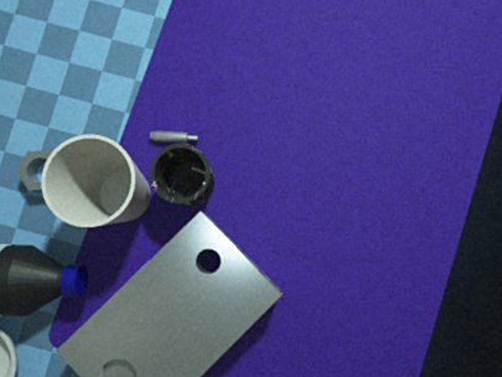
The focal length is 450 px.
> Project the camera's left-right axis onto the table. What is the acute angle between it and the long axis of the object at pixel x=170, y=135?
Roughly 4 deg.
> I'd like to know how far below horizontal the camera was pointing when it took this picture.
Roughly 82 deg.
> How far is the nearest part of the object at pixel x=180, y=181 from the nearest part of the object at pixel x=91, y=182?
Roughly 0.007 m.
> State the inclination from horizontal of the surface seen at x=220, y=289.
Roughly 0 deg.
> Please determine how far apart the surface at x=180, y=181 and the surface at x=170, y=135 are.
Roughly 0.047 m.
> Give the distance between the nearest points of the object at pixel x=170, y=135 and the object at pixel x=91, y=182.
Roughly 0.035 m.
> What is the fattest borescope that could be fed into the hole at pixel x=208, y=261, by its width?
Roughly 0.022 m.
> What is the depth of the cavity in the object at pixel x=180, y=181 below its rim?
Roughly 0.054 m.
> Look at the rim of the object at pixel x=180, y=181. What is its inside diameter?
Roughly 0.046 m.
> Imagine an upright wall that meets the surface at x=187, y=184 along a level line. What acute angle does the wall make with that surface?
Roughly 90 deg.
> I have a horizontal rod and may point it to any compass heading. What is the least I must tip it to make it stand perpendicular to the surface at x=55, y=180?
Roughly 7 deg.
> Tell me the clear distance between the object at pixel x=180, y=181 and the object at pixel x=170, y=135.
Roughly 0.015 m.
